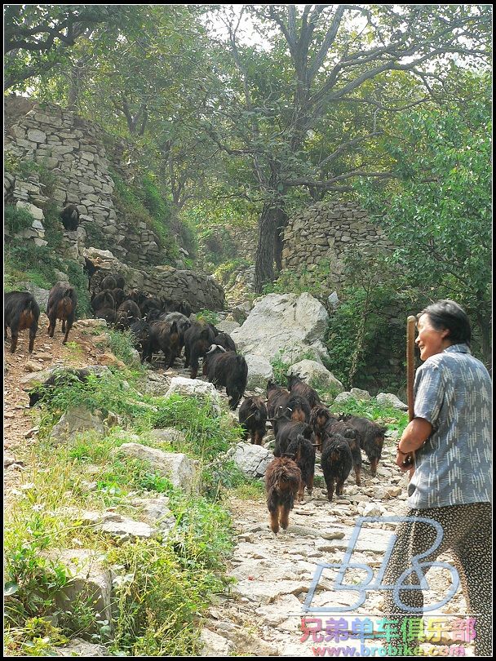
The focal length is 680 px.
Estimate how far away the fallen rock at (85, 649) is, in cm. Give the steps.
Endpoints: (54, 651), (108, 651)
Actual size ≈ 26.3 cm
Size in pixels = 108 - 54 = 54 px
Depth = focal length × actual size / size in pixels = 680 × 26.3 / 54 = 331.2 cm
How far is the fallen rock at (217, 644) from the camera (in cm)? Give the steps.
Endpoints: (199, 642), (231, 642)
Actual size ≈ 16.9 cm
Size in pixels = 231 - 199 = 32 px
Depth = focal length × actual size / size in pixels = 680 × 16.9 / 32 = 359.1 cm
